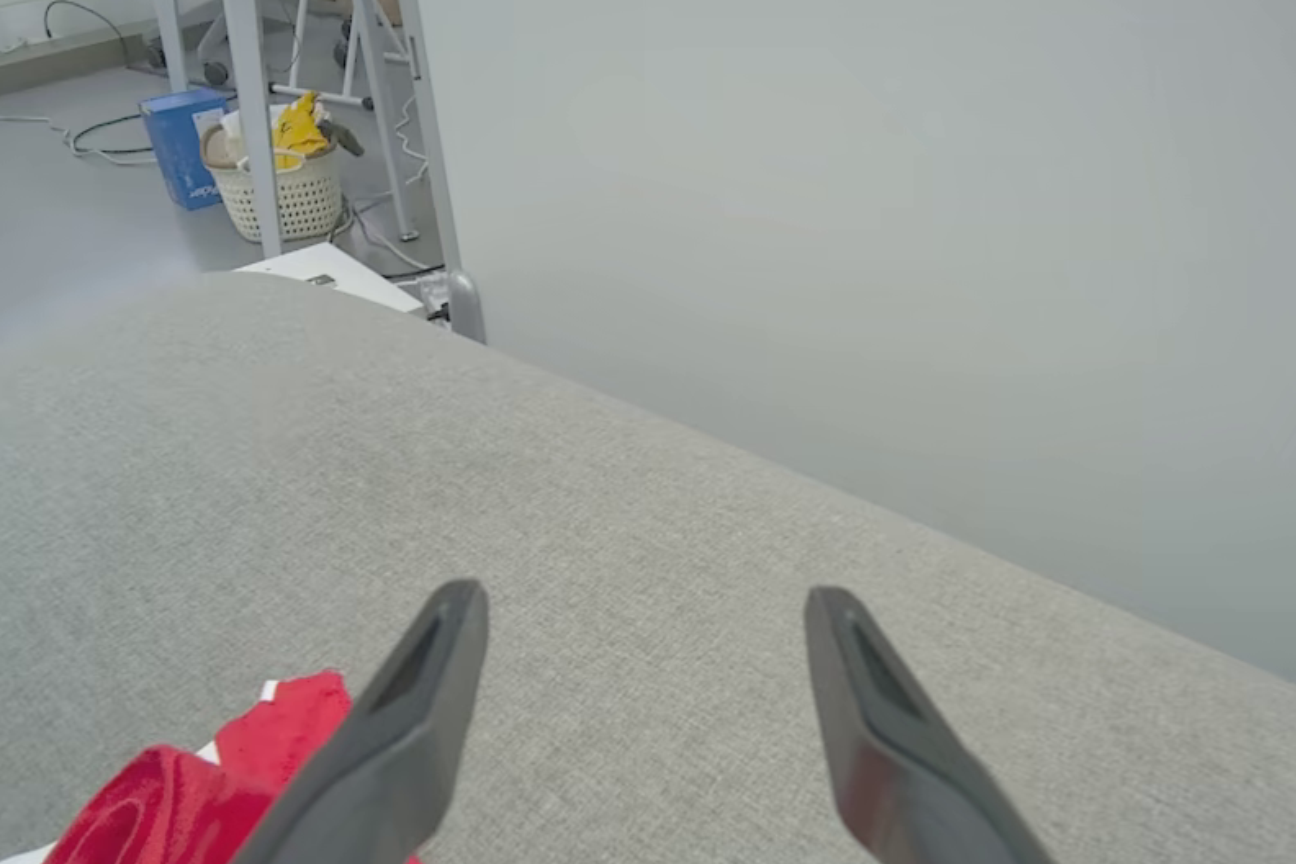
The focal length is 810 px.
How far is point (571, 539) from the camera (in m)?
0.352
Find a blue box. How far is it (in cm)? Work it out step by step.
Location: (185, 112)
Opposite edges: (180, 92), (204, 204)
Span in the image = √((204 − 180)² + (204 − 92)²) = 115 px
Real span ≈ 23.0 cm
Distance from the camera = focal length × real span ÷ span in the image = 810 × 23.0 ÷ 115 = 162.0 cm
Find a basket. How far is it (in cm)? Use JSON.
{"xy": [310, 189], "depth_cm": 149.8}
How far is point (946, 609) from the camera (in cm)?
33.0
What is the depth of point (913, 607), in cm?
32.8
